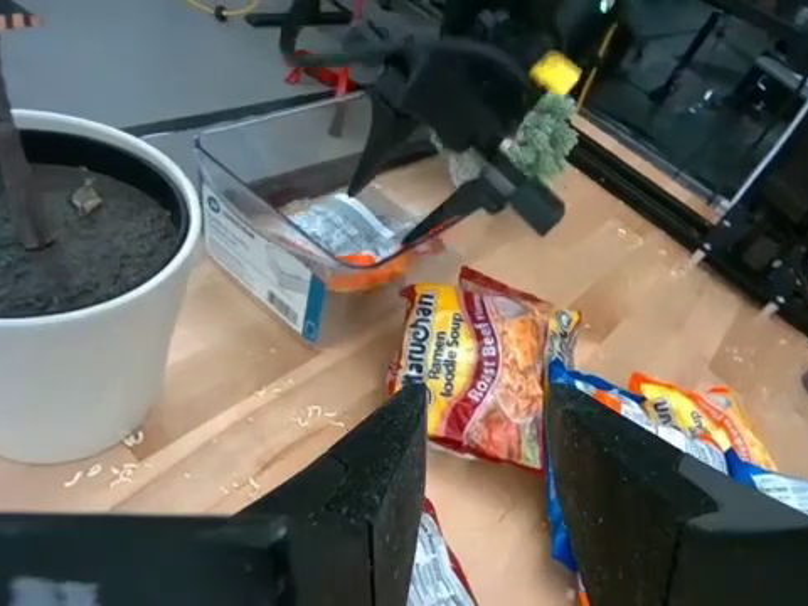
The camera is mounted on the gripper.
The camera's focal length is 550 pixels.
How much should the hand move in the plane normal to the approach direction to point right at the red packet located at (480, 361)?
21 millimeters to the right; 107 millimeters down

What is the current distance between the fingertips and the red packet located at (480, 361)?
268 millimeters

